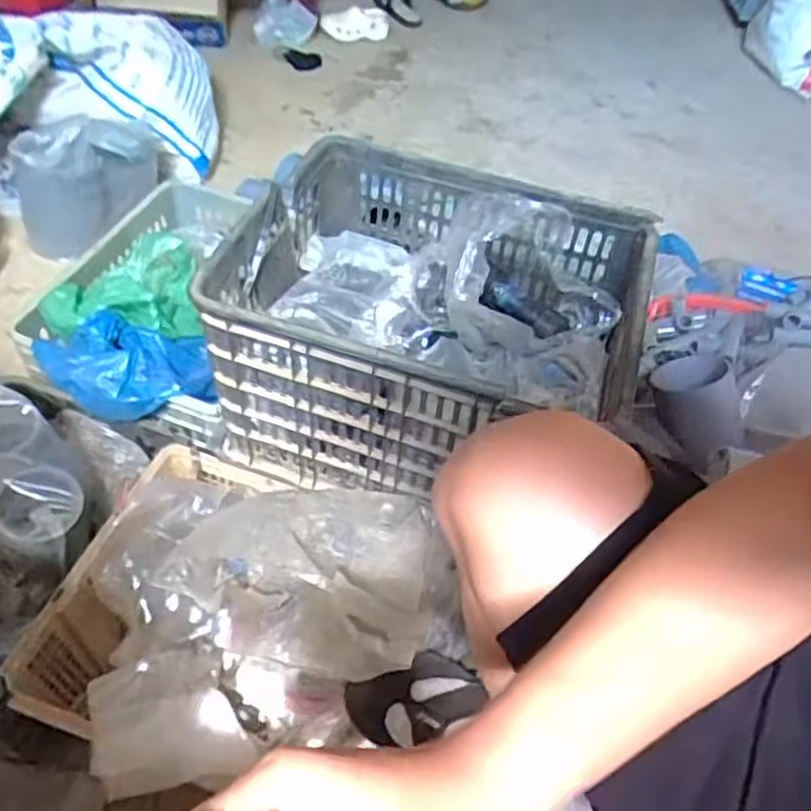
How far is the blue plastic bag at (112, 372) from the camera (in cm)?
97.8
